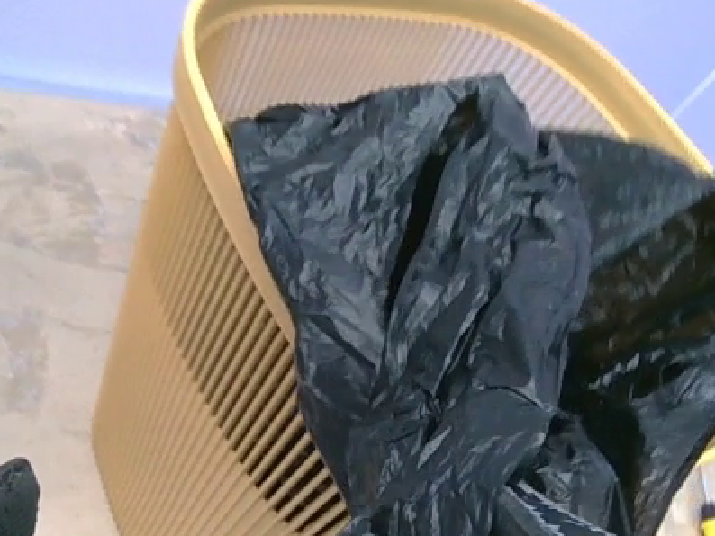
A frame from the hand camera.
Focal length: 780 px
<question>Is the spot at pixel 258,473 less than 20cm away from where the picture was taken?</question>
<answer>No</answer>
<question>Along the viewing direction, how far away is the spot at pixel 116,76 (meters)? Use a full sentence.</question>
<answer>The z-distance from the camera to the spot at pixel 116,76 is 0.69m.</answer>
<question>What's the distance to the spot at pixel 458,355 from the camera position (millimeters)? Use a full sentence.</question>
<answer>The spot at pixel 458,355 lies at roughly 172mm from the camera.</answer>
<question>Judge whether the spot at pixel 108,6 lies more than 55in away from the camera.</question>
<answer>No</answer>
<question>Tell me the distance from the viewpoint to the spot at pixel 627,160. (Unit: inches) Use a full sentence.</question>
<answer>The range from the camera to the spot at pixel 627,160 is 13in.</answer>
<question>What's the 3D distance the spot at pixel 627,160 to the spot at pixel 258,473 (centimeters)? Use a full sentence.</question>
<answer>The distance of the spot at pixel 627,160 from the spot at pixel 258,473 is about 20cm.</answer>
